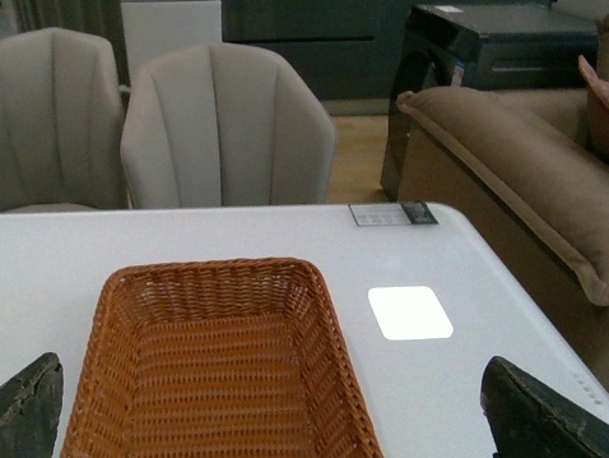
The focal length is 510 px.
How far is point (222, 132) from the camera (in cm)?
115.8
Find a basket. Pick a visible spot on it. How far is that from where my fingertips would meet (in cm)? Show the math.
Where the fingertips would meet: pixel (270, 369), depth ≈ 10.0 cm
Basket: pixel (221, 434), depth ≈ 46.4 cm
Ahead = object depth - fingertip depth = 46.4 - 10.0 = 36.4 cm
Right of the fingertips ≈ -1.7 cm
Down from the fingertips ≈ 14.1 cm
Straight-line distance = √(ahead² + right² + down²) = √(36.4² + (-1.7)² + 14.1²) = 39.1 cm
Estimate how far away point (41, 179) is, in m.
1.444
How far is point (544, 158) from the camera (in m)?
1.103
